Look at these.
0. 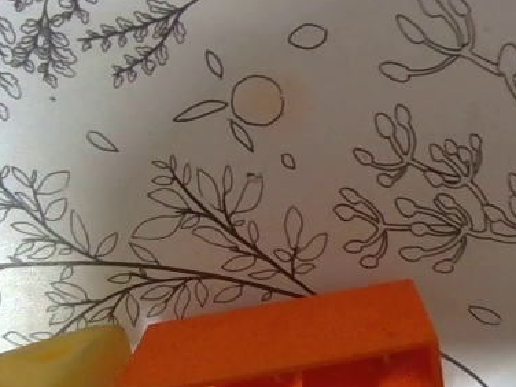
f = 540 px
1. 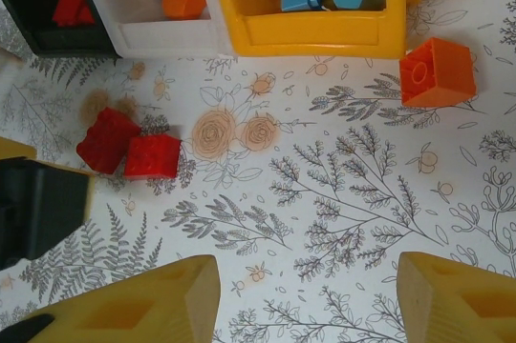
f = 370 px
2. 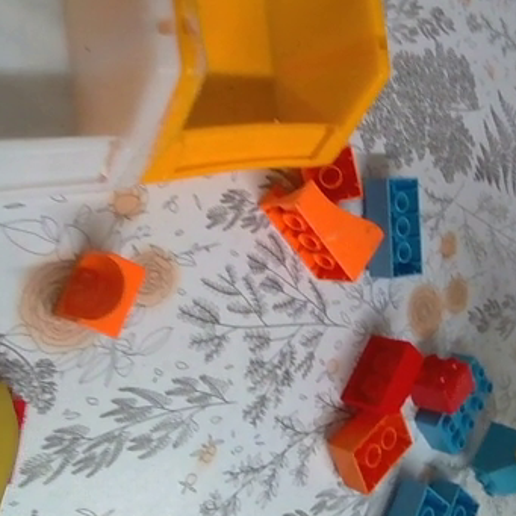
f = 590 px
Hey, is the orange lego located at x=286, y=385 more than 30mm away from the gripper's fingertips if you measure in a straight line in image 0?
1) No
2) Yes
1
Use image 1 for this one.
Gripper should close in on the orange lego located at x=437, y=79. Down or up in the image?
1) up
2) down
1
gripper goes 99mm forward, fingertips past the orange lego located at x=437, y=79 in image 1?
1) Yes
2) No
2
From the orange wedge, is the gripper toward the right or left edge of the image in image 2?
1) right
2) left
2
